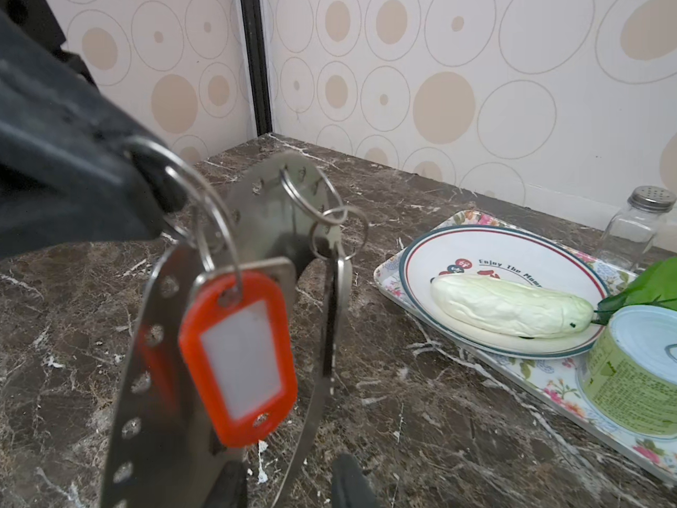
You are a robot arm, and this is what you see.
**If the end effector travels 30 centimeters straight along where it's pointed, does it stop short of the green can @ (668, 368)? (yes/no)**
No

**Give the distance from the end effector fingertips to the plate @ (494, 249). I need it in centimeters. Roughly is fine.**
43 centimeters

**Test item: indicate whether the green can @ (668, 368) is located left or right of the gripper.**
Right

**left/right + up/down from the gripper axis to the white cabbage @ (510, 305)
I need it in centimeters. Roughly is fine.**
20 centimeters right; 7 centimeters down

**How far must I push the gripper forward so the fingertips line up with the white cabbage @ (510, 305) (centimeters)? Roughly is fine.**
21 centimeters

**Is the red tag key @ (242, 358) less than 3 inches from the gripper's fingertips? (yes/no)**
Yes

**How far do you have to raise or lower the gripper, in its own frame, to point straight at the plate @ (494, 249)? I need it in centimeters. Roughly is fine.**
8 centimeters down

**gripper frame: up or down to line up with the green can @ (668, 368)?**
Down

